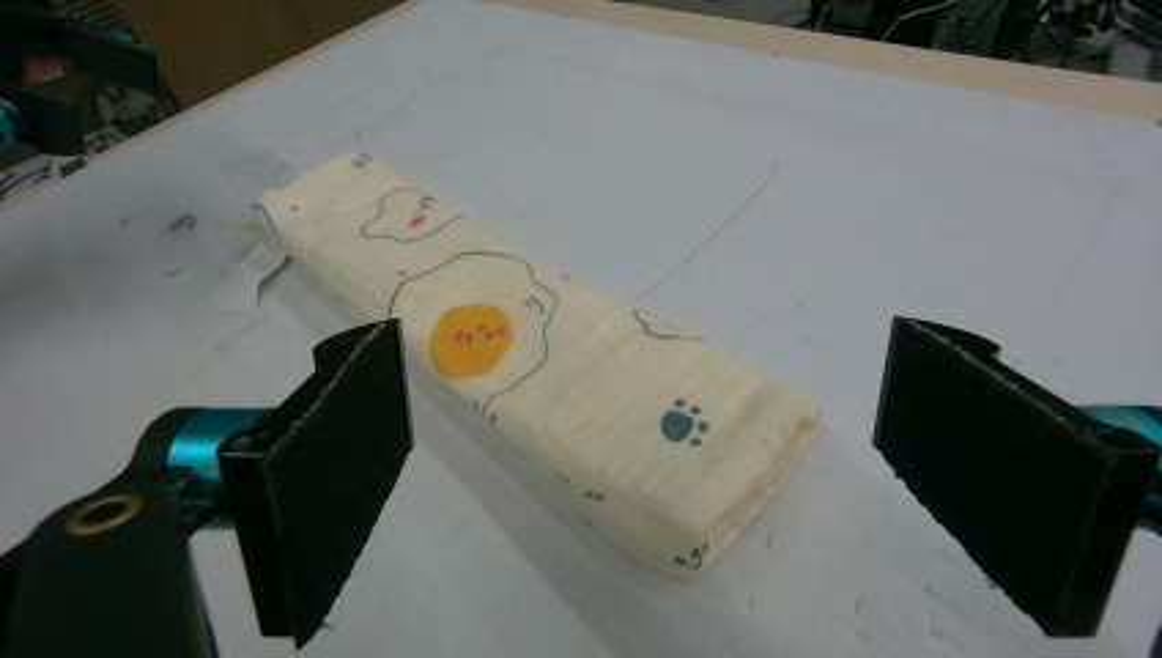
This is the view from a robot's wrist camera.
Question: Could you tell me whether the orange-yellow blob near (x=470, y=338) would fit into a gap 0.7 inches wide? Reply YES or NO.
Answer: NO

